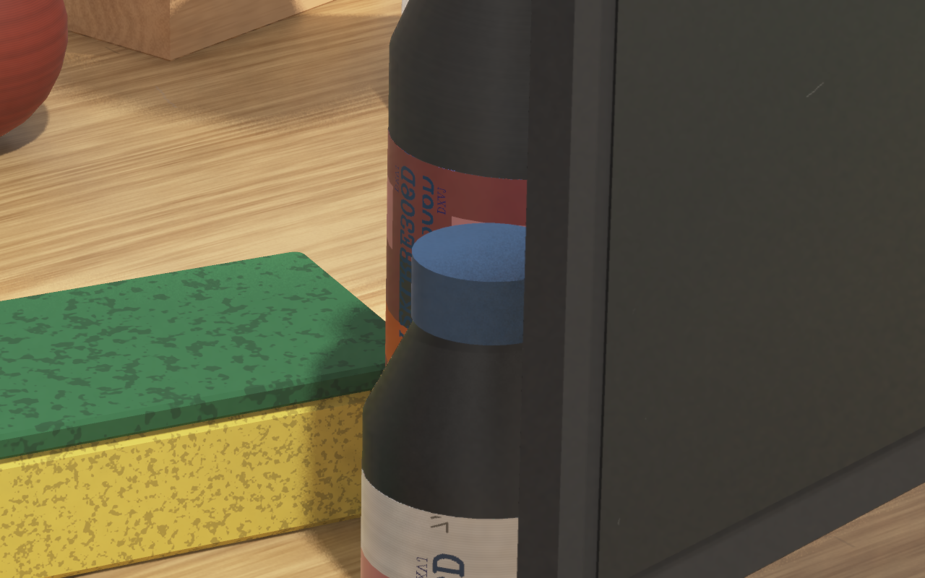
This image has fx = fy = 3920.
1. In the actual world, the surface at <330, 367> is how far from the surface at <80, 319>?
63 mm.
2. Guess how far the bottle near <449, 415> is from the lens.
744 mm.
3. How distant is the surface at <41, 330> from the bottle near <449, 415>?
180 mm.
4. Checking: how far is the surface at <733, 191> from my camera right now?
591 mm.
